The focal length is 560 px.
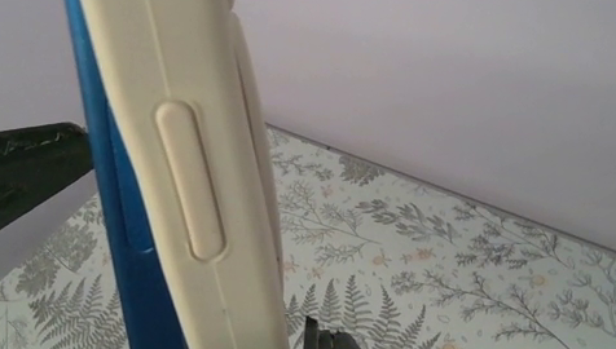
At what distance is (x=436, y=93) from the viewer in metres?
0.472

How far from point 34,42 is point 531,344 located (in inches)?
24.23

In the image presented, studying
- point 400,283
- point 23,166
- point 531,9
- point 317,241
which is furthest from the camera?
point 317,241

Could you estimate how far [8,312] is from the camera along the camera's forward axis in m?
0.606

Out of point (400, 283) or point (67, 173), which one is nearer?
point (67, 173)

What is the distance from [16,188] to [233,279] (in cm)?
8.6

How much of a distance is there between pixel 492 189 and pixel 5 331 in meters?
0.526

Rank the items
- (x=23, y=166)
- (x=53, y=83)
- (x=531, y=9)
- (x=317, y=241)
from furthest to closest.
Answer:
(x=53, y=83), (x=317, y=241), (x=531, y=9), (x=23, y=166)

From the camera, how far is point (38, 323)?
22.85 inches

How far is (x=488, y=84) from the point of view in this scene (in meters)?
0.427

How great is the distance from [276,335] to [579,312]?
0.430 meters

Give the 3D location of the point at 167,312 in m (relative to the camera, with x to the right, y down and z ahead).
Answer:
(-0.017, 0.016, 0.065)

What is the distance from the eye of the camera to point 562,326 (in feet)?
1.407

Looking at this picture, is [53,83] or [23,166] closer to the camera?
[23,166]

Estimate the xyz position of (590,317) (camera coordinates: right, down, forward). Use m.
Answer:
(0.212, 0.108, 0.428)

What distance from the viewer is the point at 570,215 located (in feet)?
1.553

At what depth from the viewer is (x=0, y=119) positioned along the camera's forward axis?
647 millimetres

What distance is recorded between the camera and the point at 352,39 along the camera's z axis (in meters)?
0.492

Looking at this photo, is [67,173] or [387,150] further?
[387,150]

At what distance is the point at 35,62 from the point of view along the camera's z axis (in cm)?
65.5

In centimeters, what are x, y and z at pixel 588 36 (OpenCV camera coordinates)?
(17.0, -8.4, 34.4)

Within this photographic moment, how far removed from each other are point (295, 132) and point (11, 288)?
0.384 meters

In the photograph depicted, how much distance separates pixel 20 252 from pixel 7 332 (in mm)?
146
